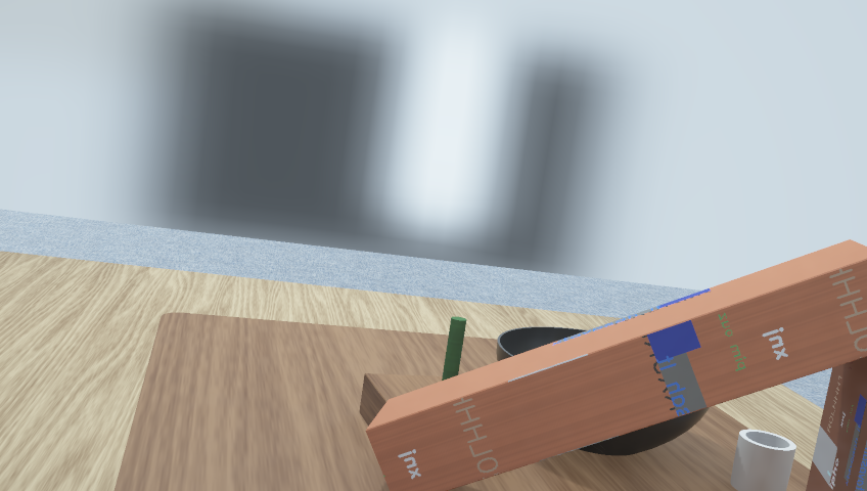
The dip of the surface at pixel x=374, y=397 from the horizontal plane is 89 deg.
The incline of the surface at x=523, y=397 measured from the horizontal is 90 deg.
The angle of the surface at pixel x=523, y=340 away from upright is 10 deg.
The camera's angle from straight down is 81 deg.
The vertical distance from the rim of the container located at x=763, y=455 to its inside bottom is 0.03 meters.
